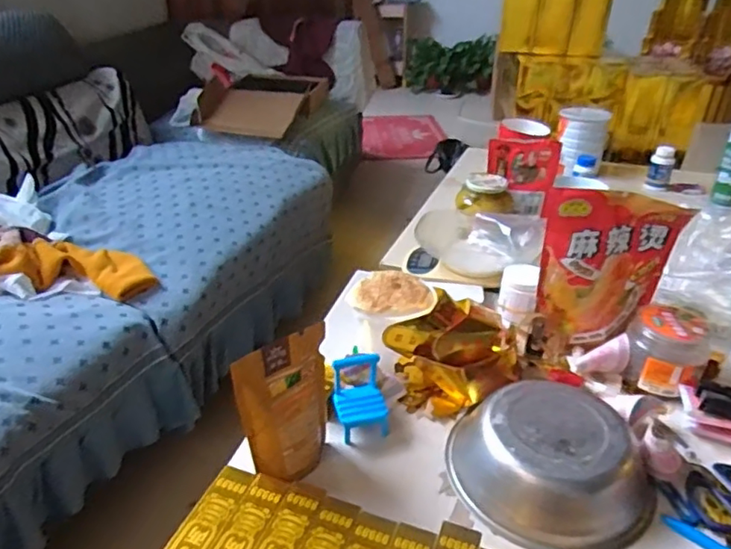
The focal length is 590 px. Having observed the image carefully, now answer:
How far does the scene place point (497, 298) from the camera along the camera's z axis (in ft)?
3.484

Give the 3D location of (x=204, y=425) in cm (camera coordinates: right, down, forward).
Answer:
(-37.1, 34.8, 132.3)

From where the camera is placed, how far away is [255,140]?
2.070 meters

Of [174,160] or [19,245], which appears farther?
[174,160]

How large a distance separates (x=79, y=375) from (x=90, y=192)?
0.713m

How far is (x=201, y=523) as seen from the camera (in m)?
0.613

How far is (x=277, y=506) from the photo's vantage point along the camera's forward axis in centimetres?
63.9

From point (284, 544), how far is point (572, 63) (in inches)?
61.93

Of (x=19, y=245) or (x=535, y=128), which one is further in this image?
(x=535, y=128)

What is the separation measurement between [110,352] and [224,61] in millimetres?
1777

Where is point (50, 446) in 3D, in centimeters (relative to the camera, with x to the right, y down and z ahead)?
(-56.2, 30.6, 101.2)

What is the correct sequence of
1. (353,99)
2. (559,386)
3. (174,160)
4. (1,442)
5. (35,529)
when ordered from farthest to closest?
(353,99), (174,160), (35,529), (1,442), (559,386)

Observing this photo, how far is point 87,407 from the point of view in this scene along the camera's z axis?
108.8cm

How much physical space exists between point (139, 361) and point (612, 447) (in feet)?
3.087

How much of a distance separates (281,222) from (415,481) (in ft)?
3.523

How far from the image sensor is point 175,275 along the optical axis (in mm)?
1365

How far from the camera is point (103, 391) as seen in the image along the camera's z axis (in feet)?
3.702

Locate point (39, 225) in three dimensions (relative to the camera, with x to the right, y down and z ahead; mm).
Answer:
(-815, -120, 1439)

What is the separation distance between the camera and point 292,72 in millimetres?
2720

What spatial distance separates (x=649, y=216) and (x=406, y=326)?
1.200 feet

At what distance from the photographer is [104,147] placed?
1873mm

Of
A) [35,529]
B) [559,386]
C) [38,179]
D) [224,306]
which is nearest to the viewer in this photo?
[559,386]

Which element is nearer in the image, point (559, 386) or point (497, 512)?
point (497, 512)
